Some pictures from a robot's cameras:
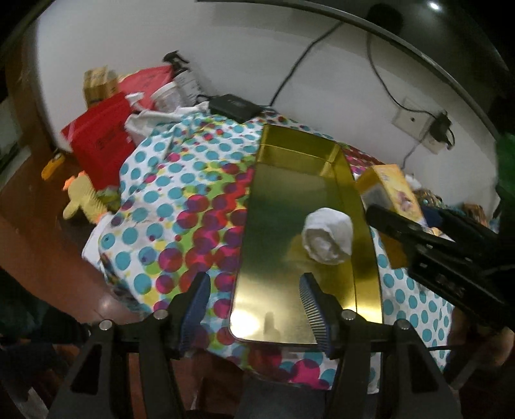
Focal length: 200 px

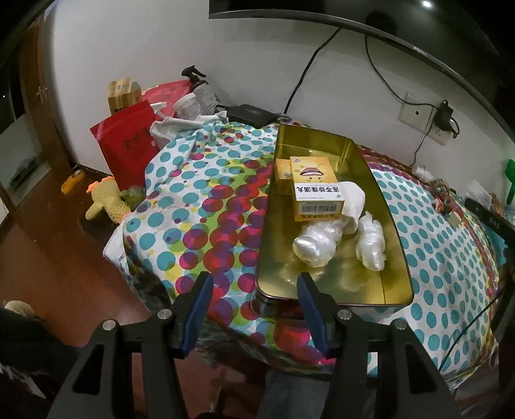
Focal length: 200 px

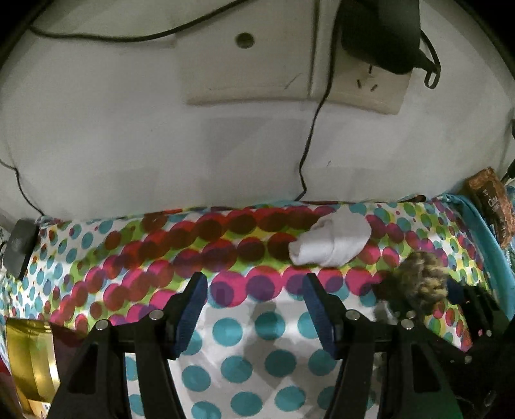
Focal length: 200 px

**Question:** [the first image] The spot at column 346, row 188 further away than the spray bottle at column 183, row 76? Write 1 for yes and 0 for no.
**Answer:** 0

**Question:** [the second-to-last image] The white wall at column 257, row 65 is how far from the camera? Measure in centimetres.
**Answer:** 40.7 cm.

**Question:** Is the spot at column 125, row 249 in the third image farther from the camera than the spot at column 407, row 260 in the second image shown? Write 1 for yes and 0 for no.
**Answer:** 0

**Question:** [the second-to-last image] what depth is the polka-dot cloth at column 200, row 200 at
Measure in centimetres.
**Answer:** 26.7 cm.

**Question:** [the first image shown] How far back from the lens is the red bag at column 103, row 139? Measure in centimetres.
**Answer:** 26.5 cm.

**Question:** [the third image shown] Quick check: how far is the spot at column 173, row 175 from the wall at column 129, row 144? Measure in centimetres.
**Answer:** 5.1 cm.

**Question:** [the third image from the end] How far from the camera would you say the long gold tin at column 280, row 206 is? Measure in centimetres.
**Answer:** 27.7 cm.

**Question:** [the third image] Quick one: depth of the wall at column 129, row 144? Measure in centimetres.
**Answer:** 13.2 cm.

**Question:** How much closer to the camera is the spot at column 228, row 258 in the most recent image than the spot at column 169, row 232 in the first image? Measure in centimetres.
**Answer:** 5.5 cm.

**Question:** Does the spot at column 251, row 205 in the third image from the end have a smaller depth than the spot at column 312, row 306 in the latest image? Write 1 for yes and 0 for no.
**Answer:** 0

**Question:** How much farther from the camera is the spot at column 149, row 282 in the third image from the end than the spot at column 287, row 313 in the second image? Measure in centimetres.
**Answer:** 3.7 cm.

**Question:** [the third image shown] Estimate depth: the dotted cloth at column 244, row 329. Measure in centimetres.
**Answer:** 14.0 cm.

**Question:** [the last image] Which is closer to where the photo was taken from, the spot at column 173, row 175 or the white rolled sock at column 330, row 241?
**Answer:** The white rolled sock at column 330, row 241.

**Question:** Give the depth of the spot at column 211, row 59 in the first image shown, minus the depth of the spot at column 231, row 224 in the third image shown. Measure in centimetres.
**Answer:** 18.8 cm.

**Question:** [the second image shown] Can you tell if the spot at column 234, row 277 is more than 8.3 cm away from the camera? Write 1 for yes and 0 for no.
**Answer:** 1

